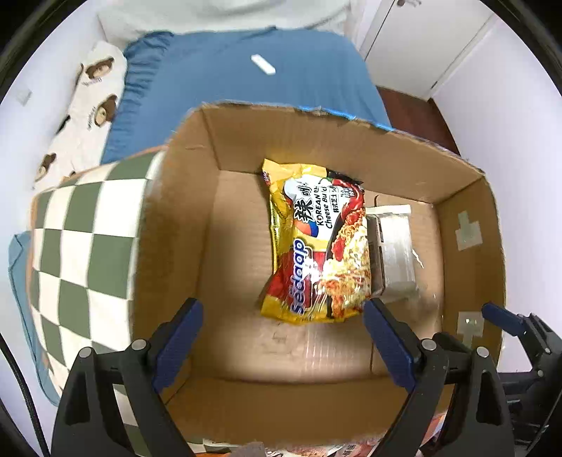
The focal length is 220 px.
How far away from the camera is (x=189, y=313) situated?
92 mm

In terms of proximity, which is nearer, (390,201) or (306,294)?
(306,294)

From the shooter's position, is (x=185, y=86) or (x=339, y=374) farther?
(x=185, y=86)

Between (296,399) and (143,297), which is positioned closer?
(143,297)

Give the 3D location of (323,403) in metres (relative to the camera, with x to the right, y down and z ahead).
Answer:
(0.036, 0.145, 0.146)

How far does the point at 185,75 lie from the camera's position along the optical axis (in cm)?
65.7

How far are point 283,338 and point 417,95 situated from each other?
222.8 cm

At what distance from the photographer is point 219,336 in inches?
7.82

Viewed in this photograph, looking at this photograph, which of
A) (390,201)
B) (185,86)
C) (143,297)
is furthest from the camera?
(185,86)

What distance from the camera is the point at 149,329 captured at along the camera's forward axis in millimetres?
116

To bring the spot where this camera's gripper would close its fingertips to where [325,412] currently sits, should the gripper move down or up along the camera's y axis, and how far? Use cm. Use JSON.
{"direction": "down", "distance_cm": 10.7}

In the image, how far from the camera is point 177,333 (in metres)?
0.08

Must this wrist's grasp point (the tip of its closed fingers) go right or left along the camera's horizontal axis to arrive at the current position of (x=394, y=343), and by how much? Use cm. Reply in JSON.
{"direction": "right", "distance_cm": 4.4}

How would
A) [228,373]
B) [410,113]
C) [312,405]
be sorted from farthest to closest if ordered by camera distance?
[410,113] → [228,373] → [312,405]

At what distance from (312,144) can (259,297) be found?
0.523 ft

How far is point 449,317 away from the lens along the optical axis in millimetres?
215

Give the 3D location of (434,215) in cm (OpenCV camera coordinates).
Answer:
(22.2, -3.1, 25.8)

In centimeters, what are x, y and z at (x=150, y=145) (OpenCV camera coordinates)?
(-45.7, -31.7, 59.7)

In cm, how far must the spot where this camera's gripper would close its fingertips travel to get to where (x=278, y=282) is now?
7.2

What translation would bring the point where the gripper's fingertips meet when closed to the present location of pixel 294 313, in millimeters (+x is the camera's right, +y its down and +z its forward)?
(11, 34, 56)

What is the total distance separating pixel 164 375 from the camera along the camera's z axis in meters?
0.06

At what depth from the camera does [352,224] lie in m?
0.21

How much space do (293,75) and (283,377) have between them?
964mm

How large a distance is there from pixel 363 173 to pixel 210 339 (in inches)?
9.63

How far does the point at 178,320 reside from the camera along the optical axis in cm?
8.4

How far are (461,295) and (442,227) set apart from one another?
0.10m

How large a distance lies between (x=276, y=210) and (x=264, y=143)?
0.226 ft
